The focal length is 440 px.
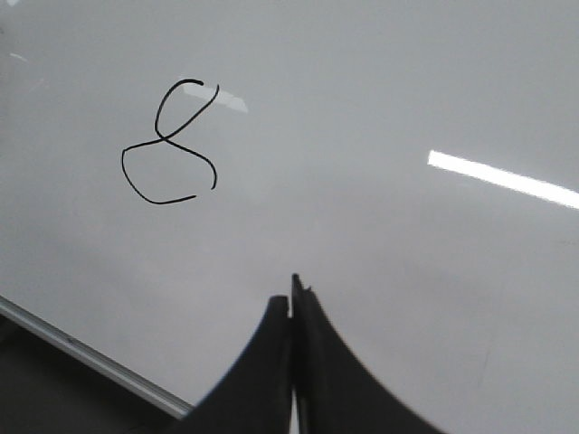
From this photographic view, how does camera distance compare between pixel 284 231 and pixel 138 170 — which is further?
pixel 138 170

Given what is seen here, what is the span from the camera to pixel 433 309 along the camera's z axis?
1.073 ft

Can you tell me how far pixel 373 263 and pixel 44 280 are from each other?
34.4 centimetres

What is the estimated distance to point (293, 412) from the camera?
3.65 inches

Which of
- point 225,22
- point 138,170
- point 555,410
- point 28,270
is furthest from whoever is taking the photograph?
point 28,270

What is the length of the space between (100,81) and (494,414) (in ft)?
1.43

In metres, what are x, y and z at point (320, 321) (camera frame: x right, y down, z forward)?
(0.007, 0.025, 0.096)

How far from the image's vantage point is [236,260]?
38.6 cm

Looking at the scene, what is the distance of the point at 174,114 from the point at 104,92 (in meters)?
0.08

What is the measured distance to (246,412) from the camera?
66mm

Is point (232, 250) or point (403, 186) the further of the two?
point (232, 250)

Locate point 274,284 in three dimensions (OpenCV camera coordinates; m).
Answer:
(-0.010, 0.065, 0.373)

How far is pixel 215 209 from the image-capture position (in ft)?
1.29

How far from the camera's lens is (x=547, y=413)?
30.3cm

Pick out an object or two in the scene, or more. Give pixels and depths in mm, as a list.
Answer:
- whiteboard (407,99): 331 mm

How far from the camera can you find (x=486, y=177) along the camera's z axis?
31.3 cm

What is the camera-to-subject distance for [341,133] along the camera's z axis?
35.0cm

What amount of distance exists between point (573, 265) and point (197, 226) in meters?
0.29
